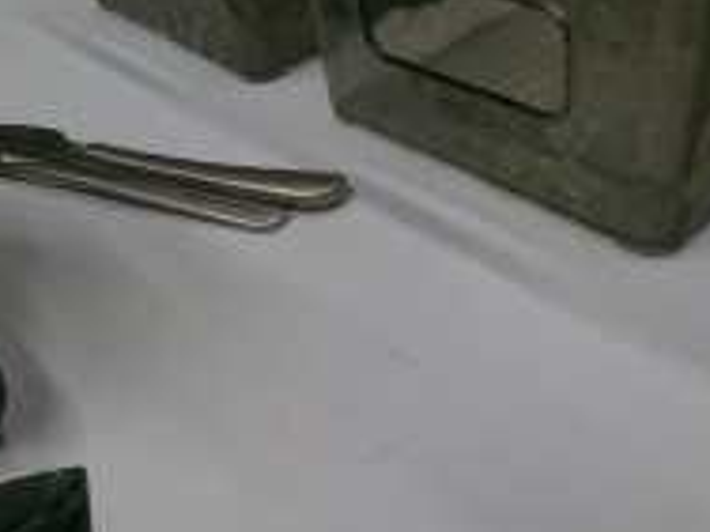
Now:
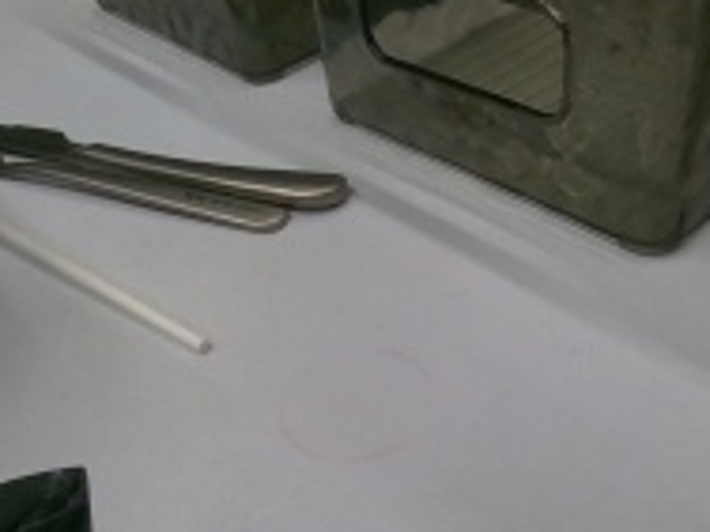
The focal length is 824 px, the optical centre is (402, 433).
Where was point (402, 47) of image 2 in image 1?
[402, 46]
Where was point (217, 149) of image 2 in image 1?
[216, 148]
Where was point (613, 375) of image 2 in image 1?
[615, 376]
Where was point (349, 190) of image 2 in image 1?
[349, 190]
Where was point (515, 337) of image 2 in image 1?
[516, 338]
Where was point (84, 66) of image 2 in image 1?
[84, 65]
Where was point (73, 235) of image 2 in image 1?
[72, 235]
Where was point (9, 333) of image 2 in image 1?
[8, 334]
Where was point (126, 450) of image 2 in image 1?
[125, 452]
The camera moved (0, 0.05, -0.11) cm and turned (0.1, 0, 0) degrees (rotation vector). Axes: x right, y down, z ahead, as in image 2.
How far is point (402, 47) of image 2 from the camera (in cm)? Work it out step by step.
Same point in image 1: (402, 46)
Lens distortion: small
Without the rotation = (402, 46) rotated by (-0.1, 0, 0) degrees = (402, 48)
Shift in y = 48 - 47 = 1 px, too small to triangulate
Estimated depth ≈ 26.9 cm
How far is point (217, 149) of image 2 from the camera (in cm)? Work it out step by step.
Same point in image 1: (216, 148)
Lens distortion: small
Without the rotation = (216, 148) rotated by (-0.1, 0, 0) degrees = (216, 150)
Shift in x = 216 - 217 = -1 px, too small to triangulate
Estimated depth ≈ 30.3 cm
